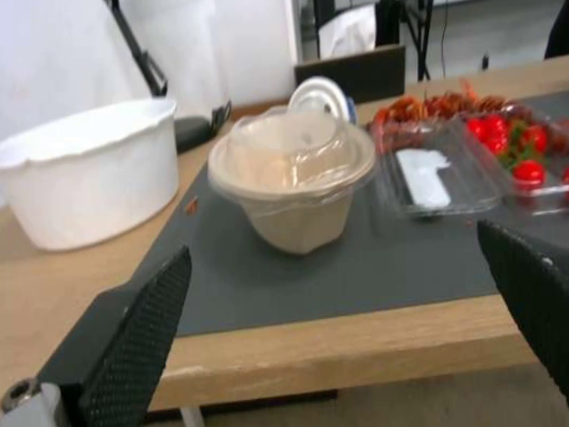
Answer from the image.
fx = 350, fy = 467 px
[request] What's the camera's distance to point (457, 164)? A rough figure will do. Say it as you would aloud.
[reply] Thirty-eight centimetres
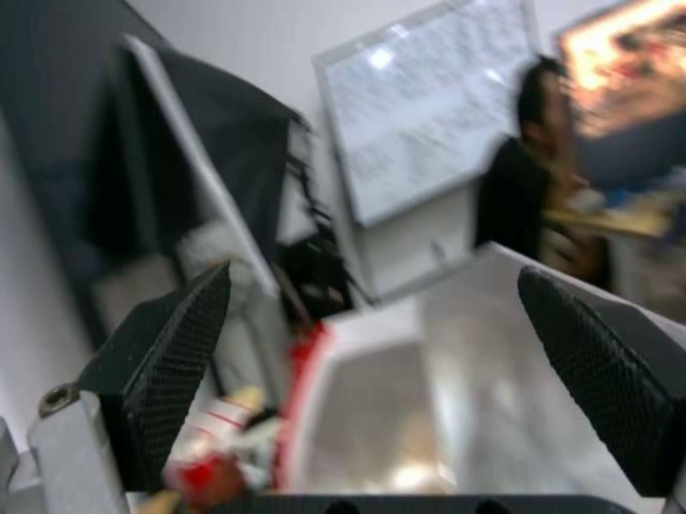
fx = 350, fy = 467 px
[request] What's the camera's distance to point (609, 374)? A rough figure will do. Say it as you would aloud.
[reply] Eight centimetres
